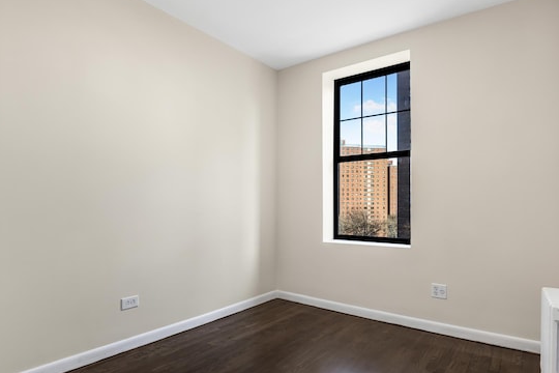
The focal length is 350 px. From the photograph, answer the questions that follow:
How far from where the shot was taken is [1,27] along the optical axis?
217 cm

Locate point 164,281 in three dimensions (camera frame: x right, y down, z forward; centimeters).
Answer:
(-99, 82, 299)

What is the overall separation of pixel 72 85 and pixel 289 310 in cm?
282

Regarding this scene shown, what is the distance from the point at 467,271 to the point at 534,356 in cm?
73

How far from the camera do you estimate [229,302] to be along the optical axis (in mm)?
3594

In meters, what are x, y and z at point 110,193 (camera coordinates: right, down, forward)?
(-1.27, 0.05, 2.64)

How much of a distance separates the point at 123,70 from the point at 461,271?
10.5ft

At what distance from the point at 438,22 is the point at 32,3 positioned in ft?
10.3

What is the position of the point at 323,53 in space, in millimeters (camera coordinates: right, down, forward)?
(482, -1447, 3848)

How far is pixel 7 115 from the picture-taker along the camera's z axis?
217 cm

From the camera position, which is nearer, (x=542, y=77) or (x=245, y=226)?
(x=542, y=77)

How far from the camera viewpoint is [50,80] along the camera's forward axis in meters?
2.36

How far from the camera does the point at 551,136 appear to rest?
259 cm

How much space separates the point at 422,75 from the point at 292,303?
2.75m

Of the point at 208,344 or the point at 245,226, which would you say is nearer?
the point at 208,344

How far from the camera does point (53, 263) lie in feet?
7.62

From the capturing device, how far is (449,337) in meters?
2.91

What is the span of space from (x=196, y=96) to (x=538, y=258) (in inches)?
125

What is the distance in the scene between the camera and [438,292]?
3.03 meters

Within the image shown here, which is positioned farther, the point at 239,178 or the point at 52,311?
the point at 239,178

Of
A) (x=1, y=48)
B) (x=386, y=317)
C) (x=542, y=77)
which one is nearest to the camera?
(x=1, y=48)

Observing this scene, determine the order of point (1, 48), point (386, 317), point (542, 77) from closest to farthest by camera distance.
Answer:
point (1, 48), point (542, 77), point (386, 317)

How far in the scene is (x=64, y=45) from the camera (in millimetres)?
2440
